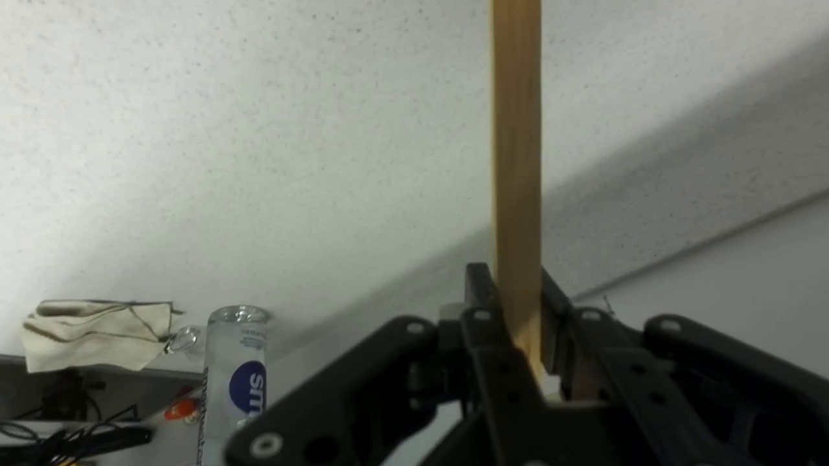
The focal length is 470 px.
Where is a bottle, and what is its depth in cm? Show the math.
Position in the image: (234, 395)
Edges: (202, 384), (265, 388)
Apparent size = √((265 - 202)² + (388 - 384)²) = 63 px
Actual size ≈ 7.1 cm
Depth = focal length · actual size / apparent size = 470 · 7.1 / 63 = 53.0 cm
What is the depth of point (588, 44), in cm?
34.7
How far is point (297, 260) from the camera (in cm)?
53.6
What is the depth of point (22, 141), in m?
0.338
